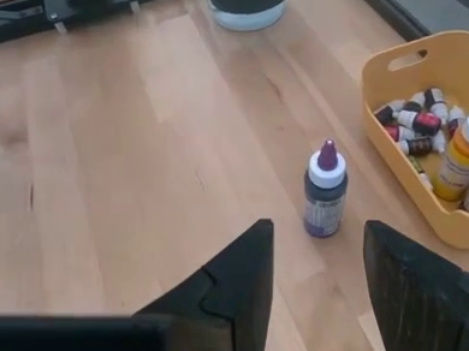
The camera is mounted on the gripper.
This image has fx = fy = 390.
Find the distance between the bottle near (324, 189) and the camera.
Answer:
30.0 centimeters
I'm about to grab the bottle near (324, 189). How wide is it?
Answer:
3.3 centimeters
